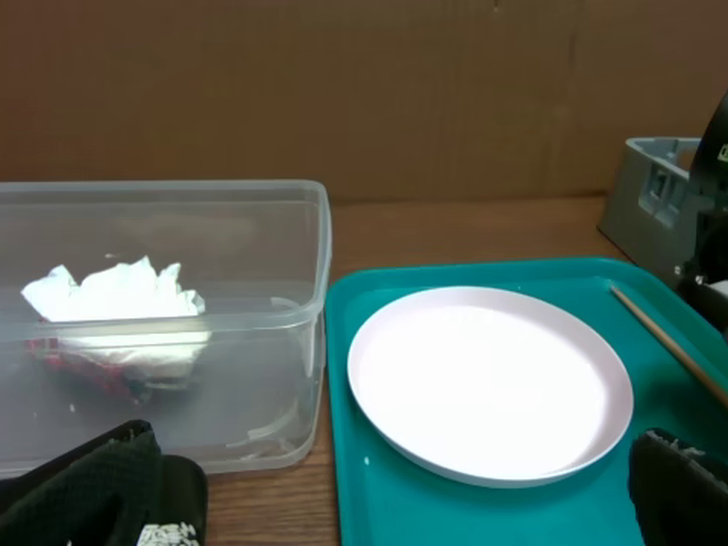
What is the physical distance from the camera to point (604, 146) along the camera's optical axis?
609mm

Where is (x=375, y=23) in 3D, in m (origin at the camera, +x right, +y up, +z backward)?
(0.013, 0.264, -0.519)

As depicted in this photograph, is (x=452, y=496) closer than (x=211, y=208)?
Yes

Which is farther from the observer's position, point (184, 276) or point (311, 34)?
point (311, 34)

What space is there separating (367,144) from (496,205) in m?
0.179

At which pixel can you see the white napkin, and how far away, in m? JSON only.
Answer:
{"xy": [116, 293], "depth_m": 0.338}

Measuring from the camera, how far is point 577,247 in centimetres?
52.0

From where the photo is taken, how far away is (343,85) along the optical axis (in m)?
0.549

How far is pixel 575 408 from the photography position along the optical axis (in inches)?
12.25

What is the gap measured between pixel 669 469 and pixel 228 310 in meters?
0.367

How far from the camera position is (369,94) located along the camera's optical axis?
556 mm

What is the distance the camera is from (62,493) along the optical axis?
0.234 feet

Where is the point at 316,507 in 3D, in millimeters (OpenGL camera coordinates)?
(-25, -125, -263)

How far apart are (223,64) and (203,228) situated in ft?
0.753

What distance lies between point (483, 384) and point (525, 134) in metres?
0.377

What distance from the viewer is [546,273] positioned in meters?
0.456

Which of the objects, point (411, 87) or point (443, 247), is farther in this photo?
point (411, 87)

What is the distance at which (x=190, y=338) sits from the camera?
0.234m
